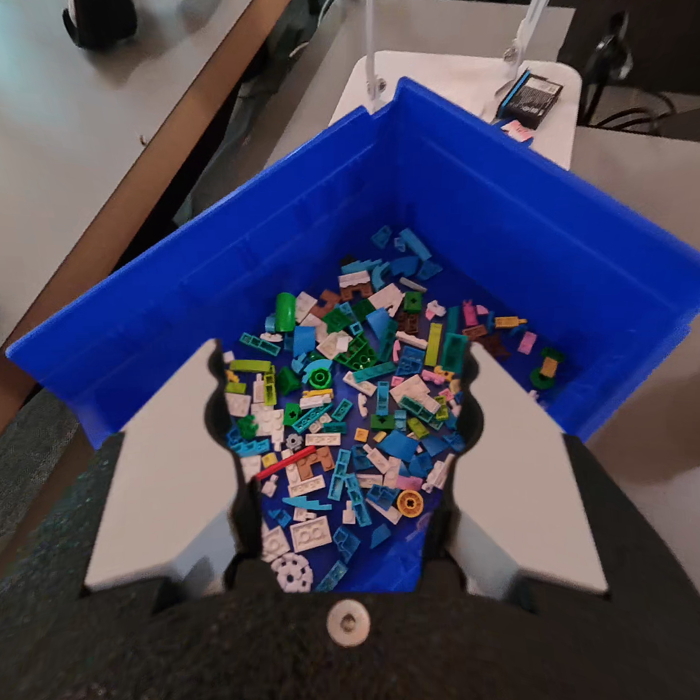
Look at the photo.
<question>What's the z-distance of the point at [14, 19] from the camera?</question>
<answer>14.9 in</answer>
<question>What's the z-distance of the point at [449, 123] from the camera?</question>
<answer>9.0 in</answer>
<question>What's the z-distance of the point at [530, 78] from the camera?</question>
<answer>14.2 in</answer>
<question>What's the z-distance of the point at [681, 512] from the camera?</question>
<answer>8.4 in</answer>
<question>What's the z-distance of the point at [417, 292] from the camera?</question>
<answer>11.0 in</answer>
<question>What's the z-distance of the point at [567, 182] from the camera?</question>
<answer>7.6 in</answer>
